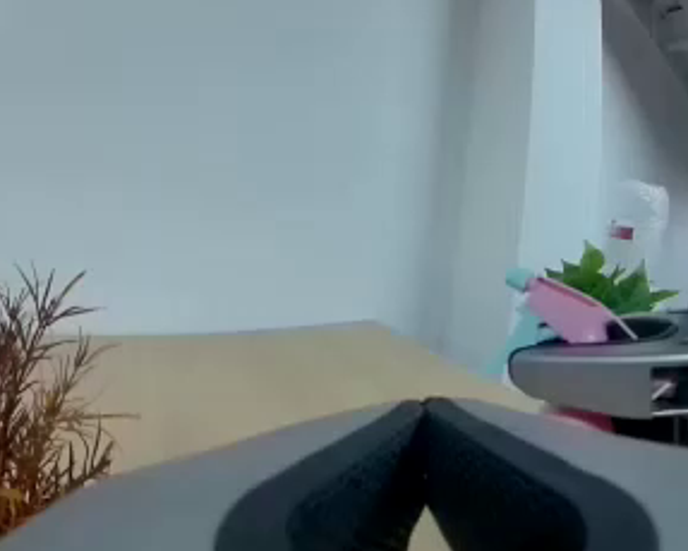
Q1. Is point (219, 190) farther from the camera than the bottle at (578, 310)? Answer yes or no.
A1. yes

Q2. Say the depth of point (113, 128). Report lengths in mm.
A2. approx. 674 mm

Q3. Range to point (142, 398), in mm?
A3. approx. 563 mm

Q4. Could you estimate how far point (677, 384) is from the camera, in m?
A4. approx. 0.114 m

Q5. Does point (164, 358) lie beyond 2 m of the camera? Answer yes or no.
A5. no

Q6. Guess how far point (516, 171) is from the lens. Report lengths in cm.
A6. approx. 101.8 cm

